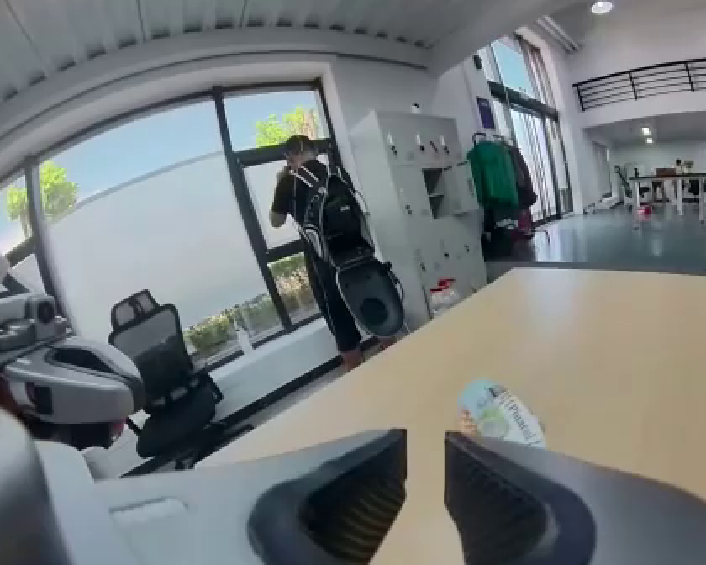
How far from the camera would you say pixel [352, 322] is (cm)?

155.8cm from the camera.

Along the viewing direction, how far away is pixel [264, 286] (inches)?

I'd say 86.8in.

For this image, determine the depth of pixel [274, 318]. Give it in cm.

Somewhere near 227.6cm.

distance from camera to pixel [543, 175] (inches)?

Depth: 145.7in.

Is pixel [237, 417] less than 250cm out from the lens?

Yep

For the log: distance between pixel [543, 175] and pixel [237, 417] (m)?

Straight line: 5.699m.

